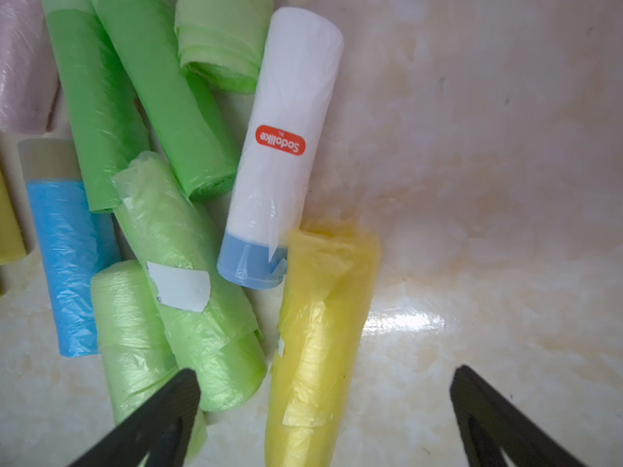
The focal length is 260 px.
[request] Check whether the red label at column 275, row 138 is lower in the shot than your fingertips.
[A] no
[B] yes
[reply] A
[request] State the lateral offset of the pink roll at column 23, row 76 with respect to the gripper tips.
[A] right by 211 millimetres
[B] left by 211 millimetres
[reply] B
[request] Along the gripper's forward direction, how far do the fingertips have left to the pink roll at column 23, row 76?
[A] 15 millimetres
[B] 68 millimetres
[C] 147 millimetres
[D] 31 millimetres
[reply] C
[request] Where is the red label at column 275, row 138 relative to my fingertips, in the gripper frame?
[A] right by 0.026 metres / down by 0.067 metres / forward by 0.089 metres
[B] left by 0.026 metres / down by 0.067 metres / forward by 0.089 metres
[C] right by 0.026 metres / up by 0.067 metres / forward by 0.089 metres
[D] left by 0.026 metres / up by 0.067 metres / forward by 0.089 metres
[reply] D
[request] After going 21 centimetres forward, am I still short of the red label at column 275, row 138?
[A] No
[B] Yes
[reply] A
